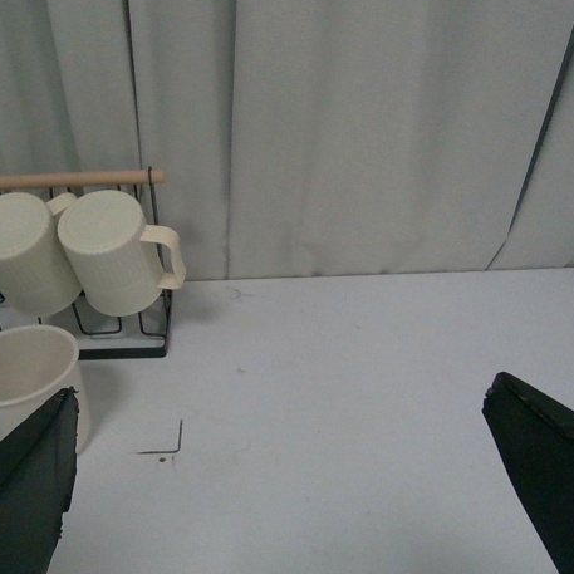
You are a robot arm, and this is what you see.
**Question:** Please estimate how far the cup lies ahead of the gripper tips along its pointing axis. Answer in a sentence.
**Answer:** Moving straight along its axis, the tool tip reaches the level of the cup after 25 centimeters.

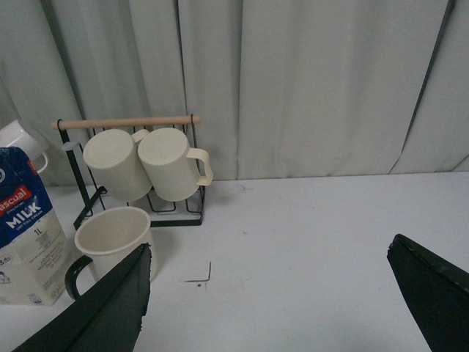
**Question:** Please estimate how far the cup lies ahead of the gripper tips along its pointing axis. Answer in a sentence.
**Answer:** Moving straight along its axis, the tool tip reaches the level of the cup after 25 centimeters.

